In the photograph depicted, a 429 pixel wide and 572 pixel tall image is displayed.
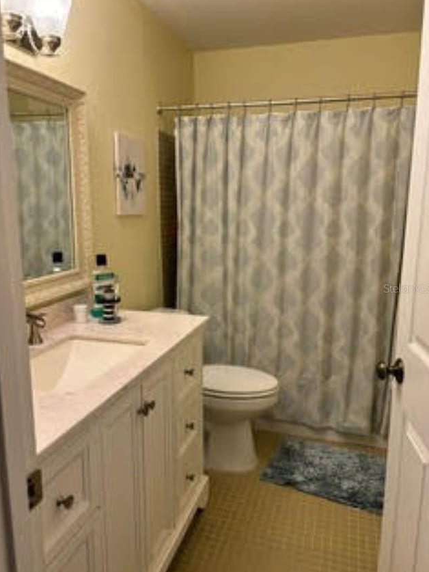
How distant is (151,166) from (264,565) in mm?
1943

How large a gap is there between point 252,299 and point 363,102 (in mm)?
1272

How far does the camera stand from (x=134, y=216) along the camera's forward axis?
2306 millimetres

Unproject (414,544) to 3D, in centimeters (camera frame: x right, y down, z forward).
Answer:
(47, 60, 107)

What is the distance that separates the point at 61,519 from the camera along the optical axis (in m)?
0.98

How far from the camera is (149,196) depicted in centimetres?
247

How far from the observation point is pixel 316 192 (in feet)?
7.93

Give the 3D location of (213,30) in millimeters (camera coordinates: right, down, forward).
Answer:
(-6, -1454, 2606)

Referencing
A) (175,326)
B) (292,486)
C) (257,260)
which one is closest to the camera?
(175,326)

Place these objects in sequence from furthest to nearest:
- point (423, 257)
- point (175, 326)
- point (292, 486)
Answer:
point (292, 486) > point (175, 326) > point (423, 257)

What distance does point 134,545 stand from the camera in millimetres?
1335

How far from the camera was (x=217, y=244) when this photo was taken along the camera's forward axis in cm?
261

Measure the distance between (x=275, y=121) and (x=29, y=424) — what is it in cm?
217

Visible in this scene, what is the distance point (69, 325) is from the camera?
1776 mm

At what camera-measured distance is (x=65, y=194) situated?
1816 mm

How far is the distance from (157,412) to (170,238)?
1.51 metres

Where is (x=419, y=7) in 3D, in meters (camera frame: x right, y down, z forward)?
(1.04, -1.41, 2.32)

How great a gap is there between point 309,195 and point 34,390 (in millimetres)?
1734

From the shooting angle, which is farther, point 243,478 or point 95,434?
point 243,478

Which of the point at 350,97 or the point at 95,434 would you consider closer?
the point at 95,434

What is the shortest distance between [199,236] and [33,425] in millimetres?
2069

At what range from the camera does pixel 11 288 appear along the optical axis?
552mm

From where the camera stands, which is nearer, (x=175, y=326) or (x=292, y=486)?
(x=175, y=326)
